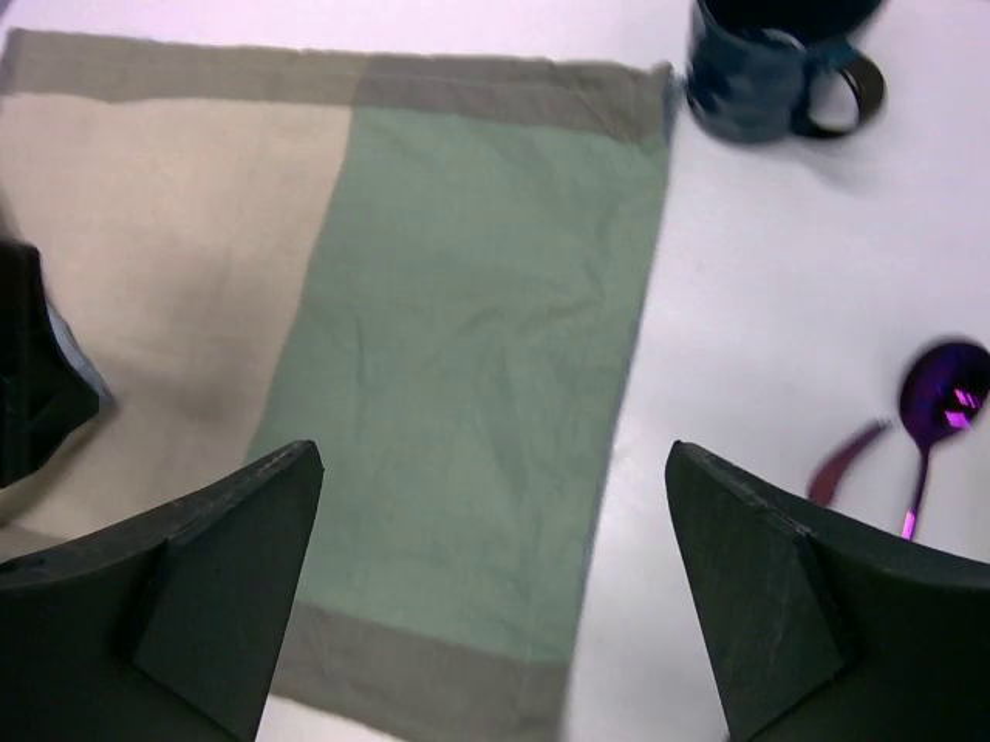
Told to pick the object farther left in the photo, which should the robot choose: the purple spoon @ (x=928, y=408) or the dark blue mug @ (x=766, y=70)?
A: the purple spoon
B: the dark blue mug
Answer: B
Counting pixel rows from the top of the image, which of the dark blue mug @ (x=766, y=70) or the purple spoon @ (x=928, y=408) has the higher row index?
A: the purple spoon
B: the dark blue mug
Answer: A
Suppose a half-photo thumbnail must exclude the dark blue mug @ (x=766, y=70). Which half, right or left, should it show?
A: left
B: right
Answer: A
